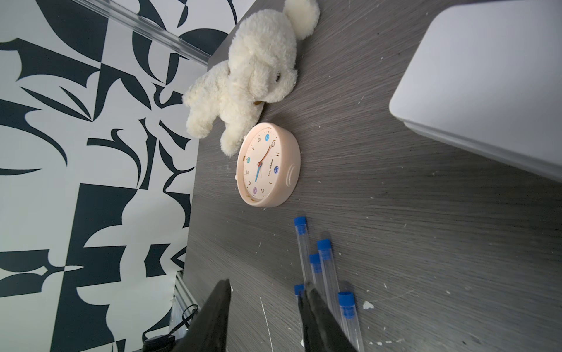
The left/right displacement of the blue stopper at (346,298) relative to the tool tip is 75mm to the right.
In gripper coordinates, the offset from the fingertips to the test tube at (350,326) is 78mm to the right, 123mm down and 51mm forward.
Viewed through the wrist-mounted camera, the blue stopper at (346,298) is displaced vertically from the gripper's boresight by 101mm down.
In the gripper's forward direction, the gap from the tips to the blue stopper at (346,298) measures 64mm.
